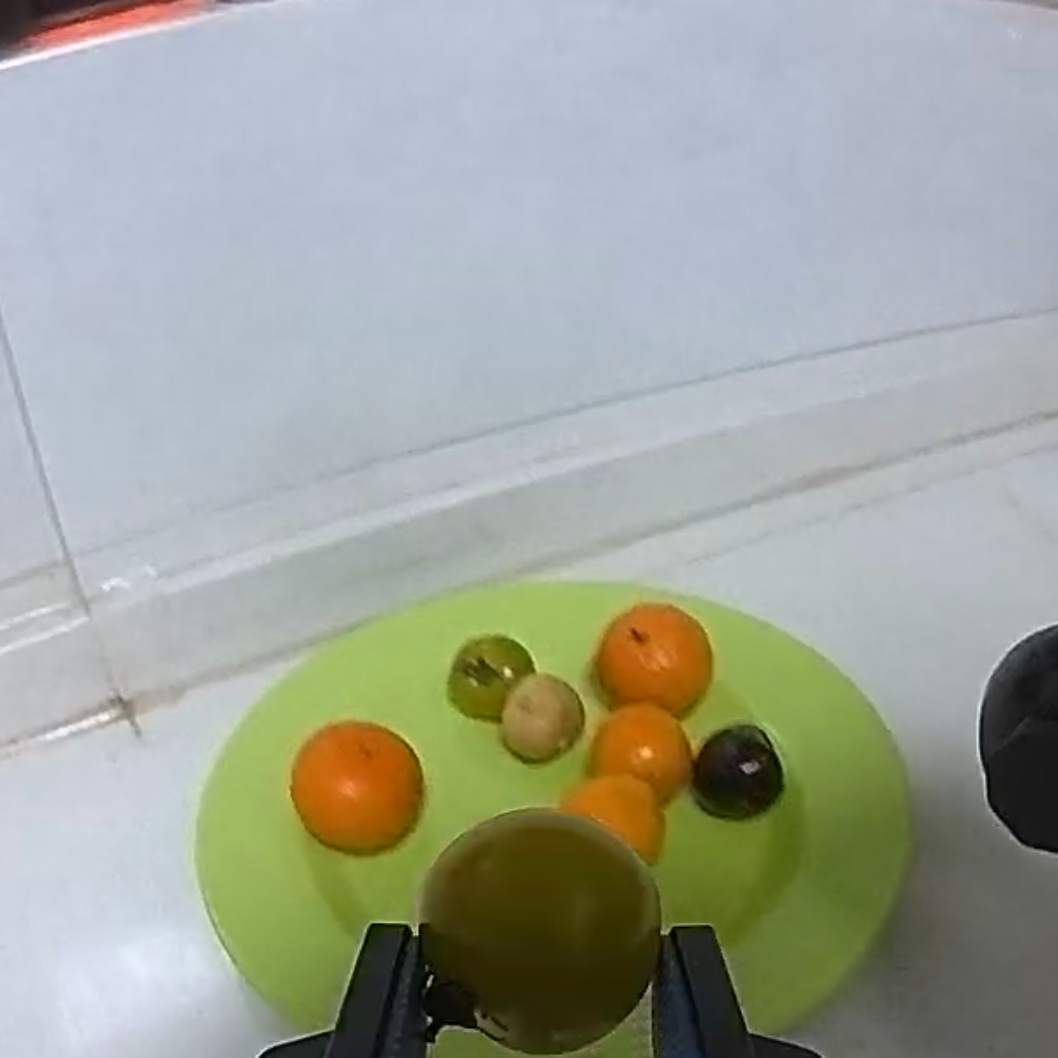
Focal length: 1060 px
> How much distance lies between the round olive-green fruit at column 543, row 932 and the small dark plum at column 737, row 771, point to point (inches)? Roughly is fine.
8 inches.
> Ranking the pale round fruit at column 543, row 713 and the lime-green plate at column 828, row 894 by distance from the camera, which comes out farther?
The pale round fruit.
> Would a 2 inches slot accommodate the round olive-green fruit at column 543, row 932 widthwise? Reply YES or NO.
YES.
